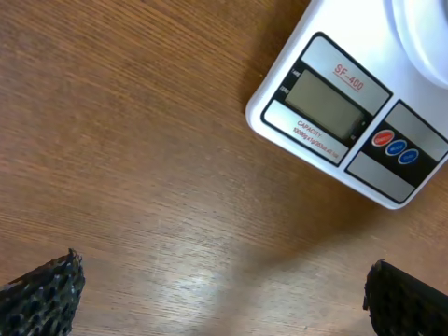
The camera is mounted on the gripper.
Prompt: Set the gripper width for the display near 315,99: how wide is it (cm)? Format: JSON
Response: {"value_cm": 2.1}

Prompt: What depth does the camera see the scale near 370,110 at (cm)? Format: JSON
Response: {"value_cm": 18.7}

Prompt: Now find how far the scale near 370,110 is from the display near 315,99. I need it in cm. Format: JSON
Response: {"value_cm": 4.0}

